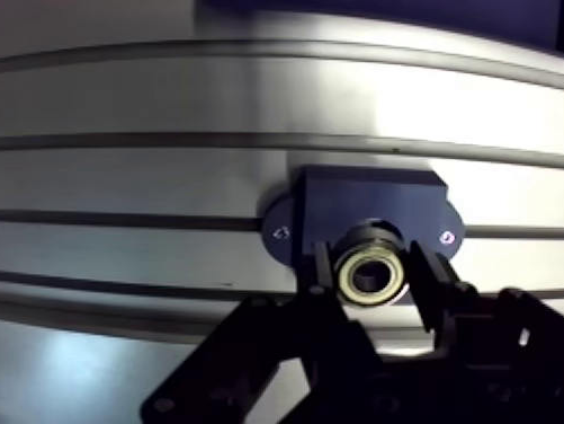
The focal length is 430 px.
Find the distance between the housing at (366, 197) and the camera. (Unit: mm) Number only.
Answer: 216
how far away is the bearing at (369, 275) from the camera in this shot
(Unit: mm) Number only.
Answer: 177
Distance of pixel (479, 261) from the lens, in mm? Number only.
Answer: 256
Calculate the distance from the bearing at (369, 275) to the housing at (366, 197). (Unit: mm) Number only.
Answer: 52
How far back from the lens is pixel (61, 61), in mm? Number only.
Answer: 214
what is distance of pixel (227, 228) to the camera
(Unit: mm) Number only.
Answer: 253
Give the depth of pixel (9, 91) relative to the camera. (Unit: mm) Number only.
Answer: 218
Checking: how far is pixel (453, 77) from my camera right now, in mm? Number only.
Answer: 212
